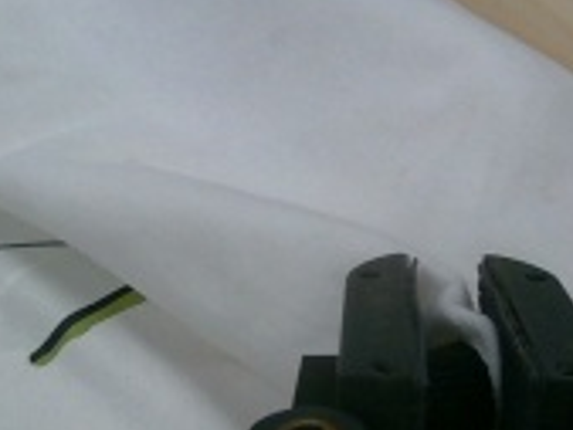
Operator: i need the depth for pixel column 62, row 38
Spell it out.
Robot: Twenty centimetres.
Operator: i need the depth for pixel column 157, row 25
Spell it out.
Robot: Nineteen centimetres.
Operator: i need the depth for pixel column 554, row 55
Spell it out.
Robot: Twenty centimetres.
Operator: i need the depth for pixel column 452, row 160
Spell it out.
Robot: Fifteen centimetres.
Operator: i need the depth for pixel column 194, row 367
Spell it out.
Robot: Sixteen centimetres.
